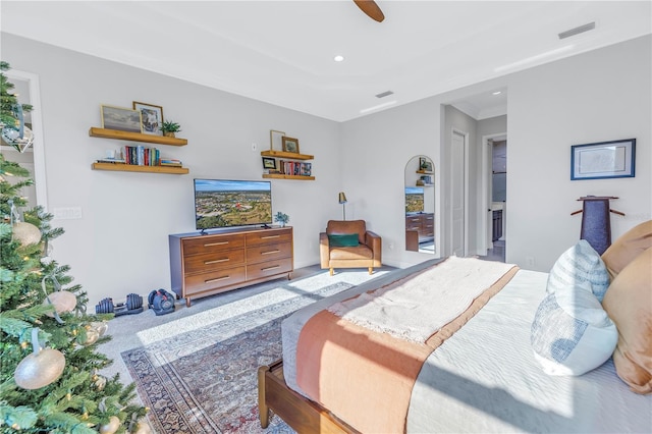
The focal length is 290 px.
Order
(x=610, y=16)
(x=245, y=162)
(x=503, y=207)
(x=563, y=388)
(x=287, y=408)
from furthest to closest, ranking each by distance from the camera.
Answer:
(x=503, y=207) > (x=245, y=162) > (x=610, y=16) > (x=287, y=408) > (x=563, y=388)

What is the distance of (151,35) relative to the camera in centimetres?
287

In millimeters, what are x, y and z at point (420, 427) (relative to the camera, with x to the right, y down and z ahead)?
(299, 668, 924)

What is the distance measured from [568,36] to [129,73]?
4.68 m

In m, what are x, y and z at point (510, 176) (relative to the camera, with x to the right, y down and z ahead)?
(2.36, -0.51, 3.71)

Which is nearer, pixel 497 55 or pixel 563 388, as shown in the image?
pixel 563 388

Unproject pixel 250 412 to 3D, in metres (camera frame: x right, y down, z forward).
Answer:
(-0.43, 1.11, 1.66)

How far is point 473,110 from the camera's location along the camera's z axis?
16.8ft

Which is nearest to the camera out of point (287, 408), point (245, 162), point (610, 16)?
point (287, 408)

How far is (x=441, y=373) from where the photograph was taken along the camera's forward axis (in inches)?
39.0

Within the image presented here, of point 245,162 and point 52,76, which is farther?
point 245,162

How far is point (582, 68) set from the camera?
3.16 m

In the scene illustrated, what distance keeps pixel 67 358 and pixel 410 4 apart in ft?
10.5

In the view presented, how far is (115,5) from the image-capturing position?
8.09 feet

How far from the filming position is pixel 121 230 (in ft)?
10.6

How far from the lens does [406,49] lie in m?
3.26

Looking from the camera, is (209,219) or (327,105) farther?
(327,105)

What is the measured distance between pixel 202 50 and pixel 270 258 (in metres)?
2.59

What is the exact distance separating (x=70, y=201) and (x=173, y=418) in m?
2.50

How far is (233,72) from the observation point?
12.1 ft

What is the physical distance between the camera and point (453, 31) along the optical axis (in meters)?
2.94

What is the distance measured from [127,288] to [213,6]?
3009mm

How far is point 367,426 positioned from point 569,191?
360cm
